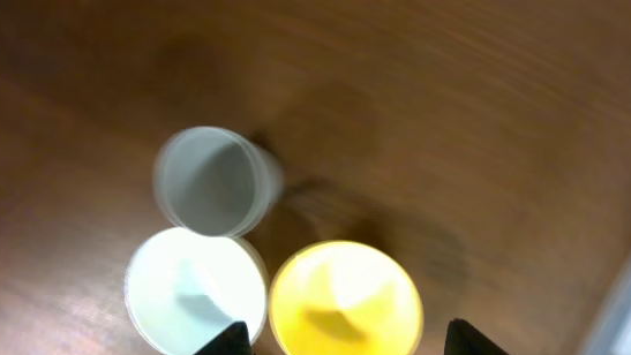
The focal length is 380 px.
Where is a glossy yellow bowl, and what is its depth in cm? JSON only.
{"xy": [345, 301], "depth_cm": 34.6}
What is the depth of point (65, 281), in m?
0.372
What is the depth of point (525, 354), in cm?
34.0
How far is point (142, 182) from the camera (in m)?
0.352
